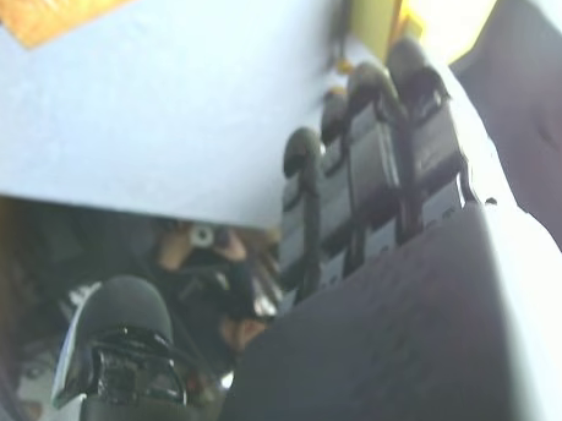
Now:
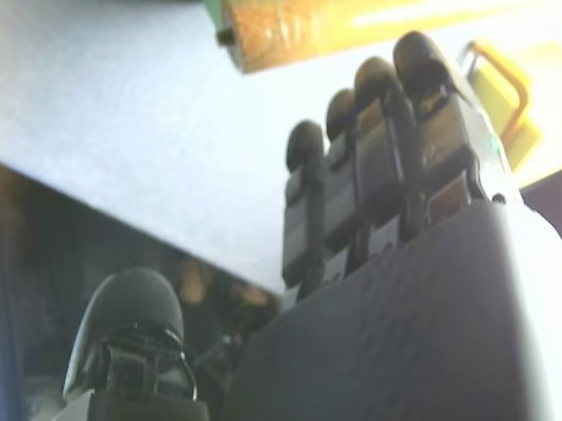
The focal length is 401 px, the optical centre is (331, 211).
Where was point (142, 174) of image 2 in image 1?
[20, 151]
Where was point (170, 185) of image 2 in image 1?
[57, 155]
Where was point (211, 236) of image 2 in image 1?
[129, 192]
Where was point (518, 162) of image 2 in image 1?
hidden
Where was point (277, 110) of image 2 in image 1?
[140, 55]
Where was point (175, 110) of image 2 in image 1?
[22, 81]
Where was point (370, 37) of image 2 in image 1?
out of view
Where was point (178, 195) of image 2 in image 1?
[71, 162]
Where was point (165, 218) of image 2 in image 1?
[70, 186]
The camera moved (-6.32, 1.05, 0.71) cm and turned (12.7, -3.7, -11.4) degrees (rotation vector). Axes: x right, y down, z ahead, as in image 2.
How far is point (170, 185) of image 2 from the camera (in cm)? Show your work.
Match in image 1: (57, 155)
Lens distortion: small
Without the rotation = (57, 155) rotated by (-12.7, 3.7, 11.4) degrees = (105, 197)
Disparity in x = 105 - 170 = -65 px
Pixels from centre = 105 - 331 = -226 px
Depth = (focal length * move right - pixels from centre * move ahead) / disparity = (401 * (-6.32) - (-226) * 0.71) / (-65) = (-2534.32 - (-160.46)) / (-65) = -2373.86 / (-65) = 36.5 cm
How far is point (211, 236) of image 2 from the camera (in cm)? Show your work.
Match in image 1: (129, 192)
Lens distortion: small
Without the rotation = (129, 192) rotated by (-12.7, 3.7, 11.4) degrees = (159, 244)
Disparity in x = 159 - 211 = -52 px
Pixels from centre = 159 - 331 = -172 px
Depth = (focal length * move right - pixels from centre * move ahead) / disparity = (401 * (-6.32) - (-172) * 0.71) / (-52) = (-2534.32 - (-122.12)) / (-52) = -2412.2 / (-52) = 46.4 cm
